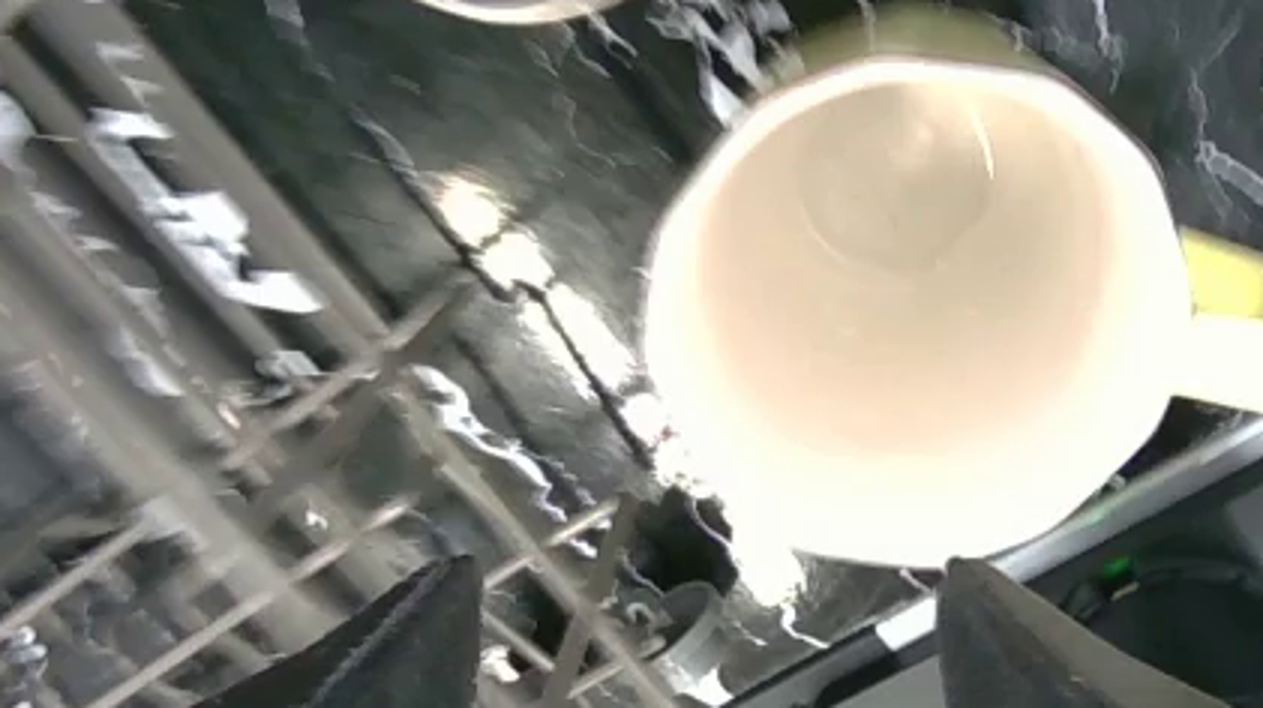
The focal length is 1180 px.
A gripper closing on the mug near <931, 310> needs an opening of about 8 centimetres.
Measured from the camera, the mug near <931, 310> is 25 centimetres away.
